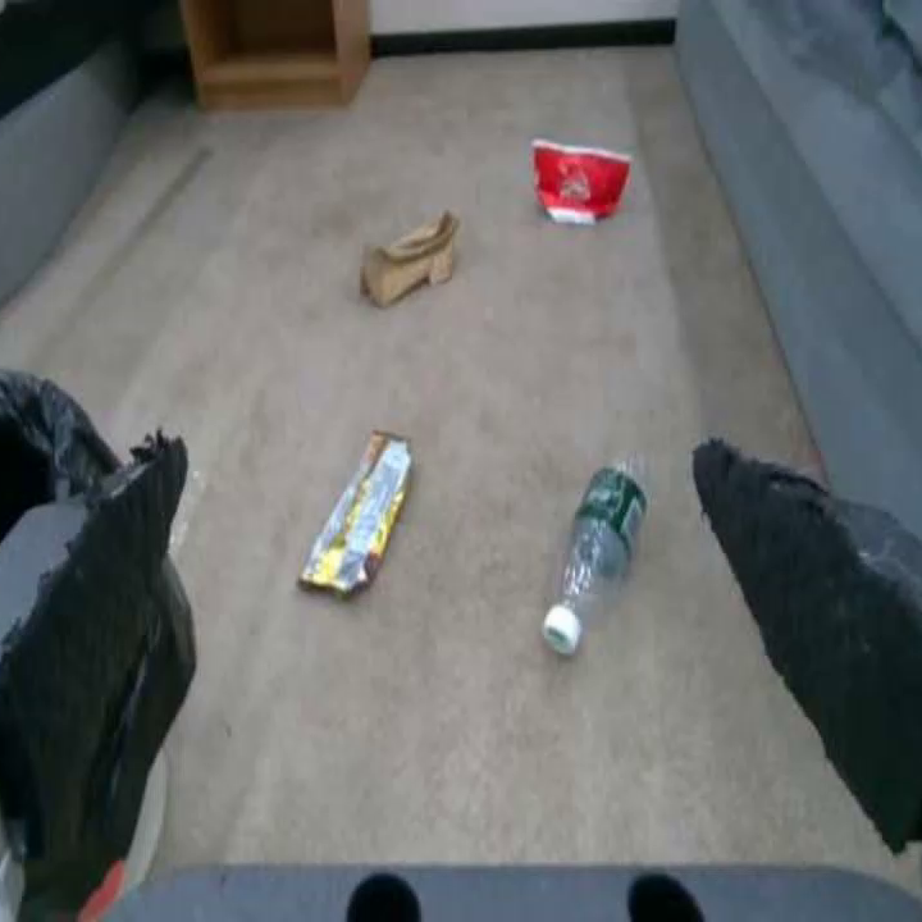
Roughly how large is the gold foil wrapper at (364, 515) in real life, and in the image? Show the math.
Real size ≈ 18.1 cm
Edge pixels: (330, 589), (400, 438)
Size in pixels = √((400 - 330)² + (589 - 438)²) = 166 px
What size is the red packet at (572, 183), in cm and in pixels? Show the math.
Real size ≈ 14.5 cm
Edge pixels: (535, 178), (621, 191)
Size in pixels = √((621 - 535)² + (191 - 178)²) = 87 px
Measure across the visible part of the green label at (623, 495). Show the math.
Real size ≈ 4.7 cm
Edge pixels: (606, 524), (634, 480)
Size in pixels = √((634 - 606)² + (524 - 480)²) = 52 px
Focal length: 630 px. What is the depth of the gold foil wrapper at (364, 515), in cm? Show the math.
Depth = focal length · real size / size in pixels = 630 · 18.1 / 166 = 68.7 cm
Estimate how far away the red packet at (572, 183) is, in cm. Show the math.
Depth = focal length · real size / size in pixels = 630 · 14.5 / 87 = 105.0 cm
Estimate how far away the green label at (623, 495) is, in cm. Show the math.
Depth = focal length · real size / size in pixels = 630 · 4.7 / 52 = 56.9 cm
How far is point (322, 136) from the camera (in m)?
1.44
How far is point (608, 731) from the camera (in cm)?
52.9
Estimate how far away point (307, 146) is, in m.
1.41
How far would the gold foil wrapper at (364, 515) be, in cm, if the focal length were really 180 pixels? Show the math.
Depth = focal length · real size / size in pixels = 180 · 18.1 / 166 = 19.6 cm
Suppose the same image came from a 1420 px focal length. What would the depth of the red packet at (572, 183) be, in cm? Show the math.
Depth = focal length · real size / size in pixels = 1420 · 14.5 / 87 = 236.7 cm
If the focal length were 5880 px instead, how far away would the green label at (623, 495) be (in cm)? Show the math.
Depth = focal length · real size / size in pixels = 5880 · 4.7 / 52 = 531.5 cm
